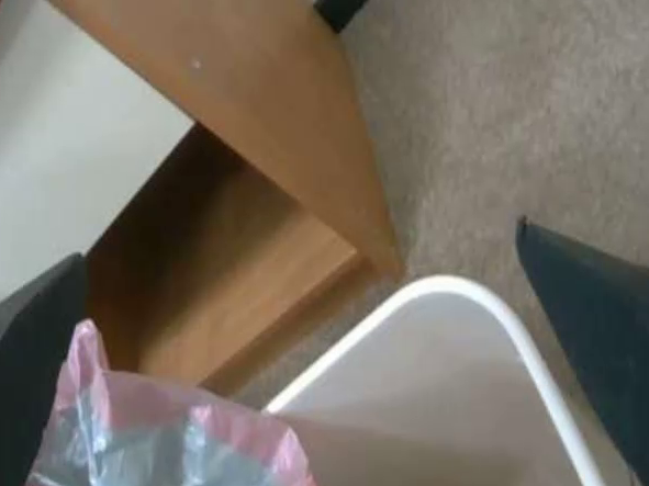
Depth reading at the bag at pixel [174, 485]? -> 11.0 in
